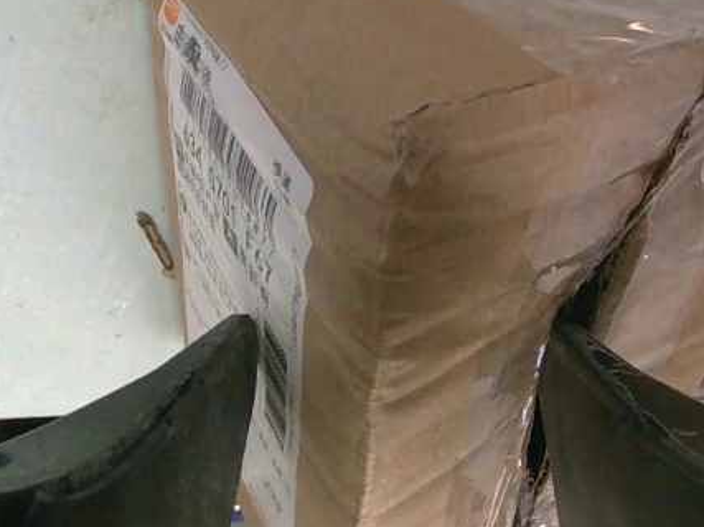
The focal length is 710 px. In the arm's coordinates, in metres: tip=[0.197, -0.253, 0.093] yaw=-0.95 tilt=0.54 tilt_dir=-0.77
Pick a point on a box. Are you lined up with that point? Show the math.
Box: pixel (429, 122)
Where the gripper would land: (239, 115)
Gap right in the picture ≈ -0.008 m (as if seen from straight overhead; perspective puts the point's pixel right of the landing spot)
Gap up in the picture ≈ 0.070 m
Picture right, in the arm's axes = (cos(yaw), sin(yaw)) = (cos(-0.95), sin(-0.95)) = (0.582, -0.813)
Picture up, in the arm's axes = (-sin(yaw), cos(yaw)) = (0.813, 0.582)
Move = gap right × picture right + gap up × picture up = -0.008 × (0.582, -0.813) + 0.070 × (0.813, 0.582) = (0.052, 0.047) m
Goal = tip + move = (0.197, -0.253) + (0.052, 0.047) = (0.249, -0.206) m
Distance to move = √(0.052² + 0.047²) = 0.070 m
Lined up (within 0.02 m)? 0.070 ≥ 0.02, so no
